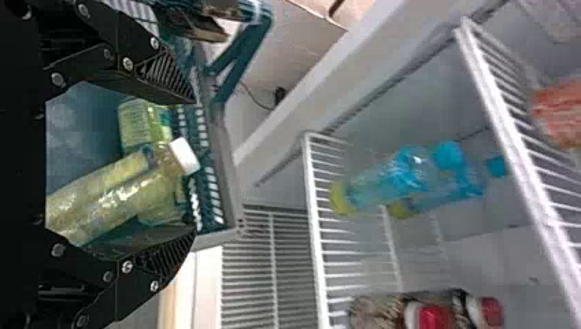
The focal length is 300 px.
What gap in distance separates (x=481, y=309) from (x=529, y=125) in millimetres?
260

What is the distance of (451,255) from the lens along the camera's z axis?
61.7 centimetres

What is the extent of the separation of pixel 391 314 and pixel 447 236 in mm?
349

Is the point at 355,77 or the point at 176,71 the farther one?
the point at 355,77

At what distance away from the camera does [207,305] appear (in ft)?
2.543

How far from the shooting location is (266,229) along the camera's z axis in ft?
3.084

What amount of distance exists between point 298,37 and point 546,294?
45.39 inches

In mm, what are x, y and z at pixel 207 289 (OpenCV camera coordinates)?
(-233, 338, 788)

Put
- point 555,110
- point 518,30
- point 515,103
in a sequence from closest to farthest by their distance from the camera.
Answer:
point 555,110 < point 515,103 < point 518,30

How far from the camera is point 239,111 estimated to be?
1452 mm

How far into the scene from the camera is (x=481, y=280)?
0.567 meters

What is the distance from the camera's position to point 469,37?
300 mm

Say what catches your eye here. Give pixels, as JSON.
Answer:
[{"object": "basket", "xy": [229, 199]}]

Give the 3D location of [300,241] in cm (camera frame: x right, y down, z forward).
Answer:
(1.9, 26.2, 99.1)

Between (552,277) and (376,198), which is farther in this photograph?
(552,277)

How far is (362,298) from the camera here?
1.366 feet

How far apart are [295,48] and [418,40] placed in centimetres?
103.8

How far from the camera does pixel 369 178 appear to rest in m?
0.432
